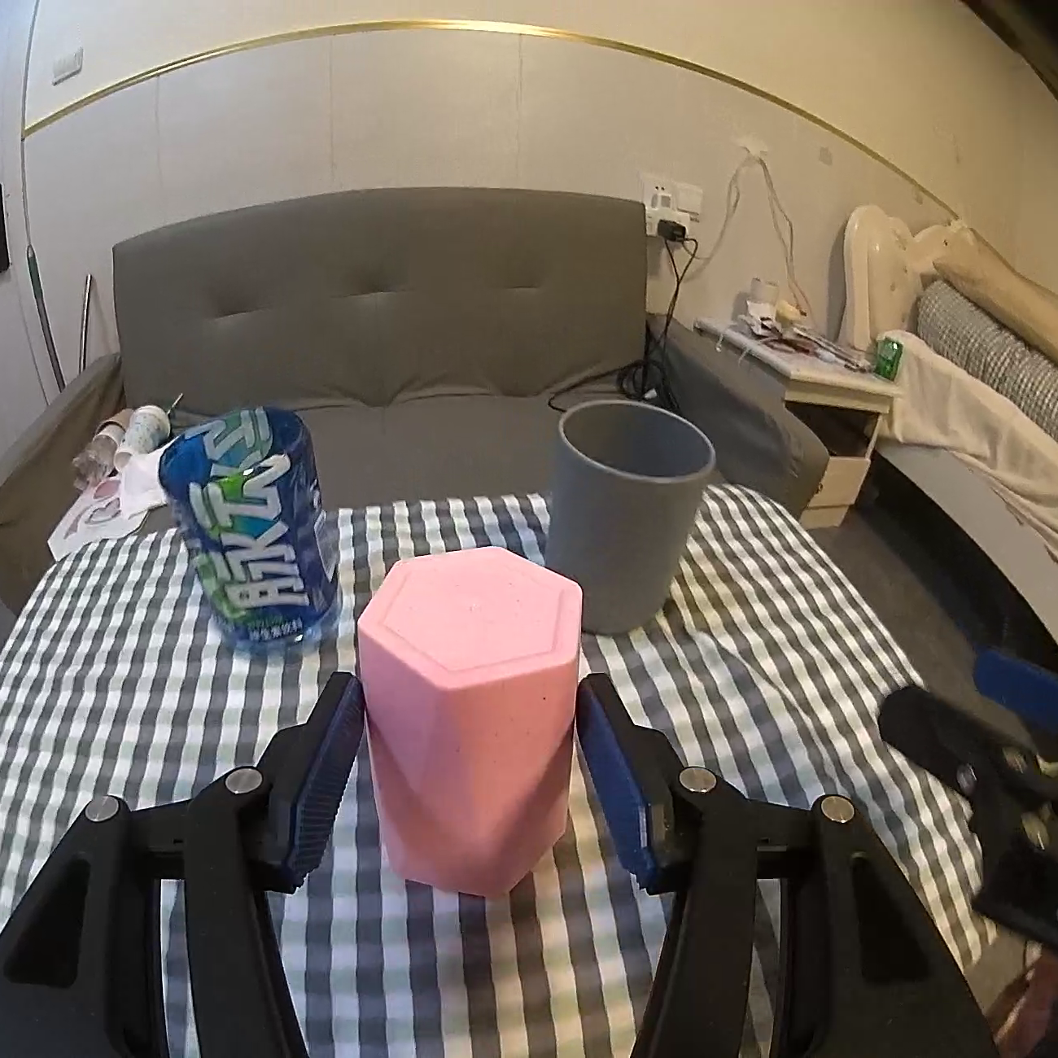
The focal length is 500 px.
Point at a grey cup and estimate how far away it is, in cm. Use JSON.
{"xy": [633, 516], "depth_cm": 19.4}
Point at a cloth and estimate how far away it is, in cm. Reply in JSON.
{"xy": [764, 666], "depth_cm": 23.0}
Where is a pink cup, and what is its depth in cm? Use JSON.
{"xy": [470, 640], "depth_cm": 10.0}
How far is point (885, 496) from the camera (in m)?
1.19
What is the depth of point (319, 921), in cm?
14.1
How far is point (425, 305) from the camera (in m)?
0.90
